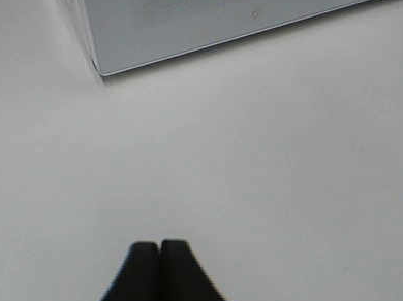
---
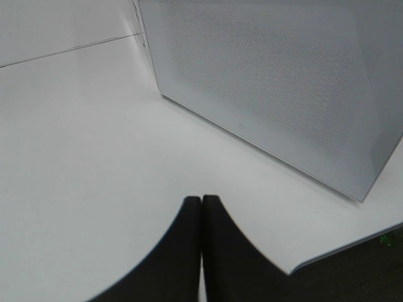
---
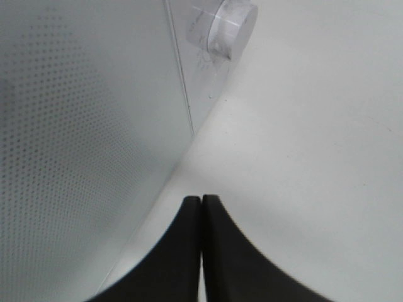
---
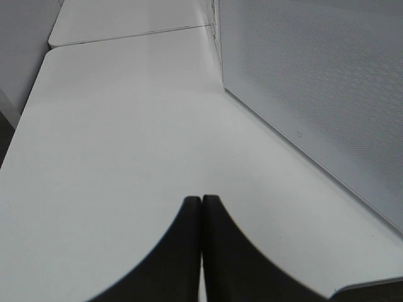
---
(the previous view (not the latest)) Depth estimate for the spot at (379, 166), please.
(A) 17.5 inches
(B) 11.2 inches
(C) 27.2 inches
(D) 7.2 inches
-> (B)
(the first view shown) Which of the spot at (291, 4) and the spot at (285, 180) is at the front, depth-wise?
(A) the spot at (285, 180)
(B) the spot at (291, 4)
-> (A)
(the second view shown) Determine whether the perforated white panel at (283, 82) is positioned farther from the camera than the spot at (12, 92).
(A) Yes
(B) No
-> (B)
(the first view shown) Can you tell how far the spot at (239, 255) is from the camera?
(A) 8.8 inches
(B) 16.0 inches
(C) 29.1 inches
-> (B)
